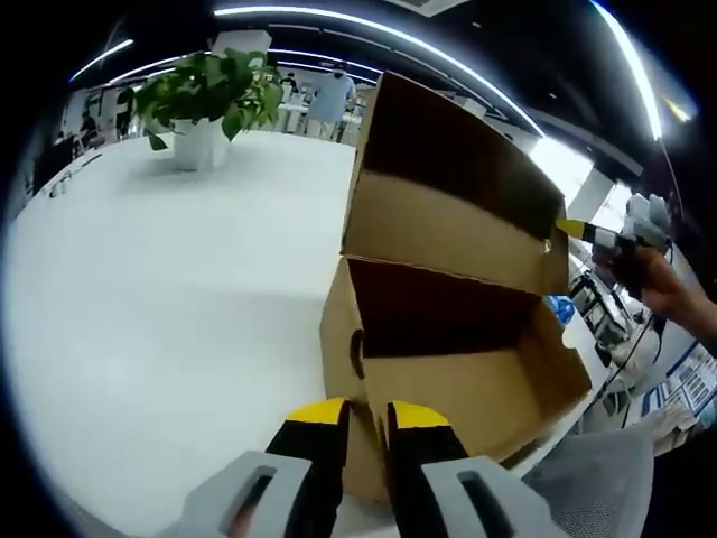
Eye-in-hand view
Compute the depth of pixel (248, 311) in camera coordinates. Use inches.
8.2 in

the depth at pixel (278, 466) (inches)?
2.1 in

Is pixel (194, 164) less than 30 in from the camera? Answer yes or no.
Yes

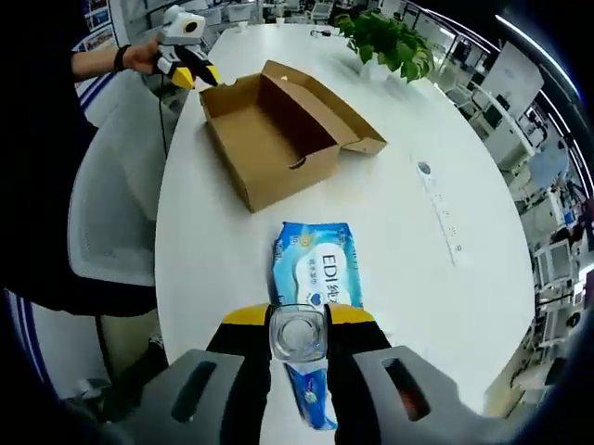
Compute the depth of pixel (412, 264) in camera coordinates. Use inches.
12.0 in

the depth at pixel (386, 165) (inches)?
15.2 in

Is pixel (391, 187) less than 9 in from the camera? Answer yes or no.
No

